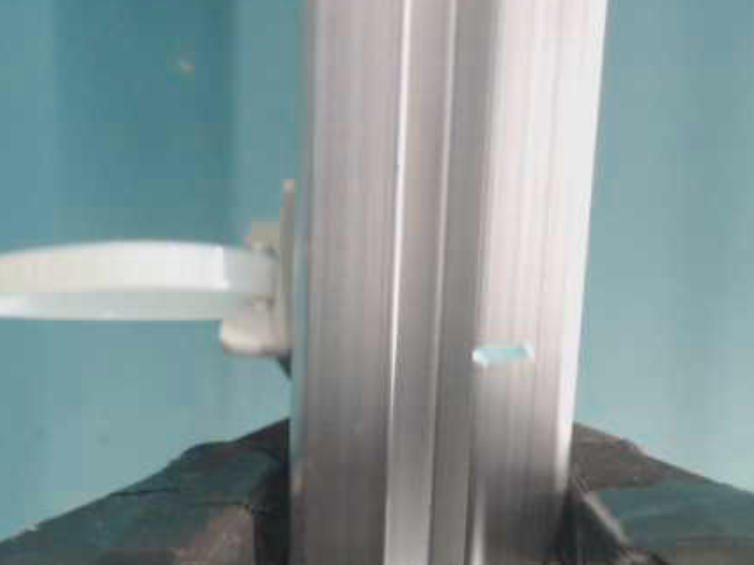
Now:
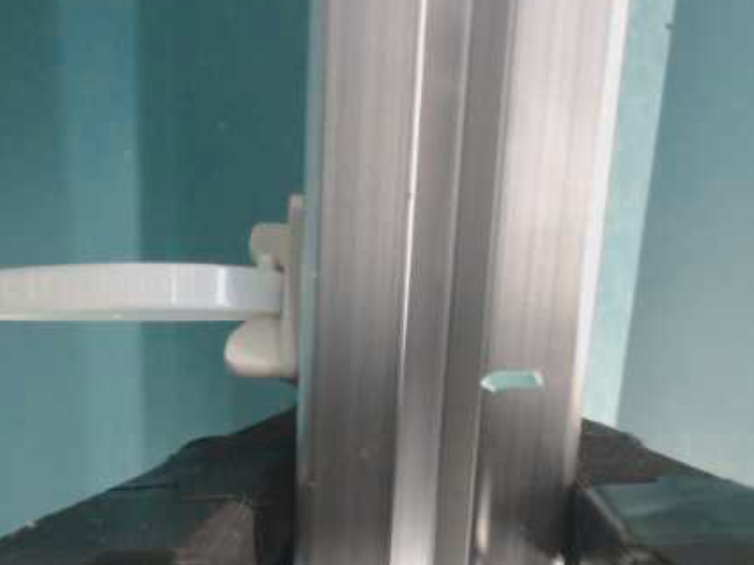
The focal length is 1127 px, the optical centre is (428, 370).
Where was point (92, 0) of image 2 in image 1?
[199, 145]
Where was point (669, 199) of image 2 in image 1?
hidden
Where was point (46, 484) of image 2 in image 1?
[163, 437]
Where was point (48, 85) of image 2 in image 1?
[172, 193]
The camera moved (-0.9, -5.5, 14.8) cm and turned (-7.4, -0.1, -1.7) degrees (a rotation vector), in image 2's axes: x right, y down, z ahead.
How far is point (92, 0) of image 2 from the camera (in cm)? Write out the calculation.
Same point in image 1: (199, 145)
Lens distortion: small
With the camera's turn undone = (199, 145) rotated by (7.4, 0.1, 1.7) degrees = (202, -18)
Parallax in x = 202 - 92 = 110 px
Pixels from centre = 202 - 428 = -226 px
Depth = (focal length × move right - pixels from centre × move ahead) / parallax = (1127 × (-0.9) - (-226) × 14.8) / 110 = (-1014.3 - (-3344.8)) / 110 = 2330.5 / 110 = 21.2 cm
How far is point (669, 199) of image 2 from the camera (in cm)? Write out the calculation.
Same point in image 1: hidden, so can't triangulate
Depth ≈ 22.3 cm
